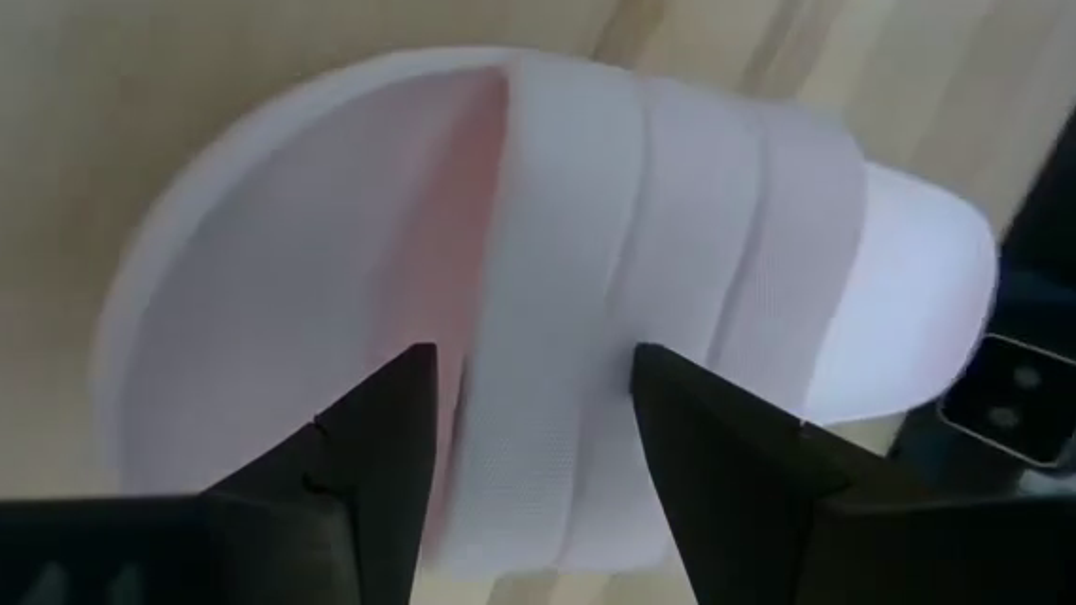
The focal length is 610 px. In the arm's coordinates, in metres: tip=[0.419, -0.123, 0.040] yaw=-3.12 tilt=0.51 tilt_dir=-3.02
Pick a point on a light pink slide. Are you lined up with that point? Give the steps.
Light pink slide: at (534, 208)
Going straight down, the gripper lands at: (543, 376)
Gap right in the picture ≈ -0.005 m
Gap up in the picture ≈ 0.032 m
Picture right, in the arm's axes = (cos(yaw), sin(yaw)) = (cos(-3.12), sin(-3.12)) = (-1.000, -0.022)
Picture up, in the arm's axes = (-sin(yaw), cos(yaw)) = (0.022, -1.000)
Move = gap right × picture right + gap up × picture up = -0.005 × (-1.000, -0.022) + 0.032 × (0.022, -1.000) = (0.006, -0.032) m
Target = tip + move = (0.419, -0.123) + (0.006, -0.032) = (0.425, -0.155) m
Length of the move = √(0.006² + (-0.032)²) = 0.033 m
Lined up (within 0.02 m)? 0.033 ≥ 0.02, so no
